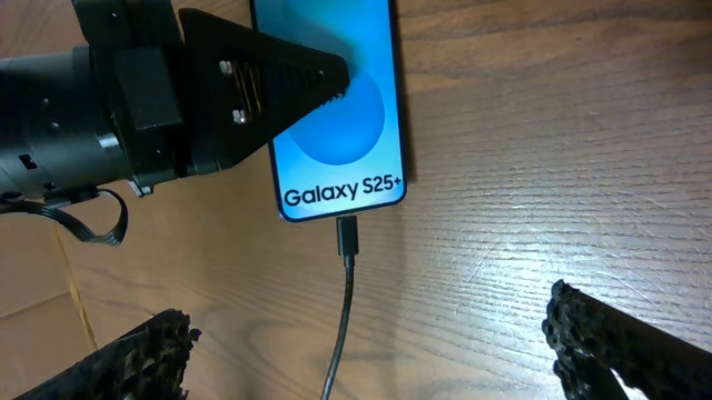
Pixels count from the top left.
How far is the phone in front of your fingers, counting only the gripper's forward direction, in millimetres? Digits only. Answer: 113
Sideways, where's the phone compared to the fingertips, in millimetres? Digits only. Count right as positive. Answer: -9
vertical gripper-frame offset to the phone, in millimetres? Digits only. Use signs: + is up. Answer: 13
